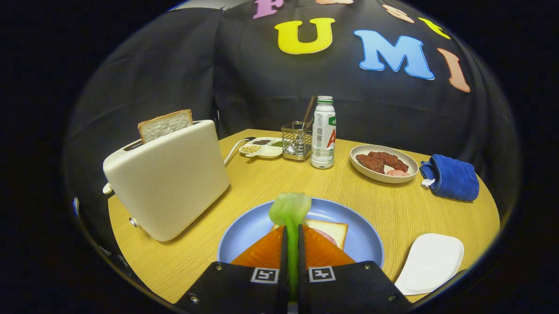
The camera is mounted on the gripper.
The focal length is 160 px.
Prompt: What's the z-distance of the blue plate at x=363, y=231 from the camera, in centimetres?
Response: Its depth is about 16.9 centimetres.

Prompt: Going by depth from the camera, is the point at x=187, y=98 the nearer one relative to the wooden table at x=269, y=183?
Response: No.

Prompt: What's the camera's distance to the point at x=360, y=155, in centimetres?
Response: I'd estimate 40.8 centimetres.

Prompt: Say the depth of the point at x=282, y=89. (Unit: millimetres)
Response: 693 millimetres or so.

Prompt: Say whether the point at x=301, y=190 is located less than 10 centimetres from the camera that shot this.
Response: No.

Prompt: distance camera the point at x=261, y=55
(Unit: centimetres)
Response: Around 64.9 centimetres.

